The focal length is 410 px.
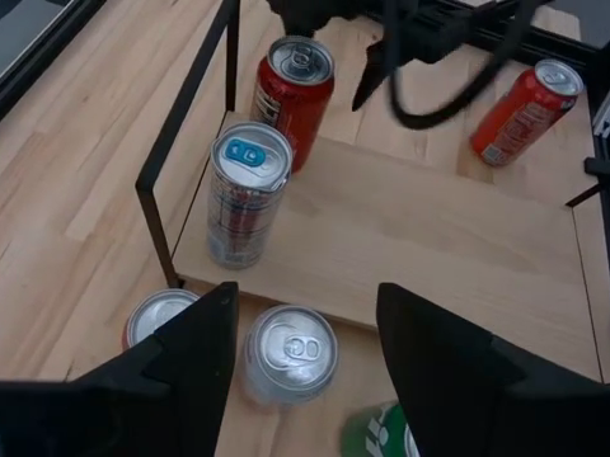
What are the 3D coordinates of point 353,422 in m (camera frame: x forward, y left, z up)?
(0.345, -0.040, -0.162)

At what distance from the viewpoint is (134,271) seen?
1.269 ft

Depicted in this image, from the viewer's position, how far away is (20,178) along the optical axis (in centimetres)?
40.4

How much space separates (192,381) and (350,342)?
0.353m

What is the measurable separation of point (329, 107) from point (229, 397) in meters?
0.378

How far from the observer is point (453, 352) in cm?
7.3

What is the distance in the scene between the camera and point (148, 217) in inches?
10.27

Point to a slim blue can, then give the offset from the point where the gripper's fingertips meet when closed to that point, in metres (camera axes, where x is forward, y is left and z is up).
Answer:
(244,191), offset (0.145, 0.040, 0.043)

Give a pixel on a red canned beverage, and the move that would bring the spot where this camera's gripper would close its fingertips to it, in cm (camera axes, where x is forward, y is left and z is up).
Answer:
(294, 83), offset (20.1, 1.0, 13.0)

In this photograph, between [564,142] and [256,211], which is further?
[564,142]

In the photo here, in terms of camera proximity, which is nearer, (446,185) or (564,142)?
(446,185)

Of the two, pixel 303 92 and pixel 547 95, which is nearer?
pixel 303 92

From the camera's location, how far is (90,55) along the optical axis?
1.658ft

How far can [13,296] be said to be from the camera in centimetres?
35.1

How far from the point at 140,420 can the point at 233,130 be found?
0.801 ft

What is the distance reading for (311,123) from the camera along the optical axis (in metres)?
0.349

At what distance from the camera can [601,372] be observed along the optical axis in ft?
1.447

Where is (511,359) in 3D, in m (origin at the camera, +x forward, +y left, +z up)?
(0.068, -0.033, -0.021)

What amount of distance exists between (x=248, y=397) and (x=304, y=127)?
239mm
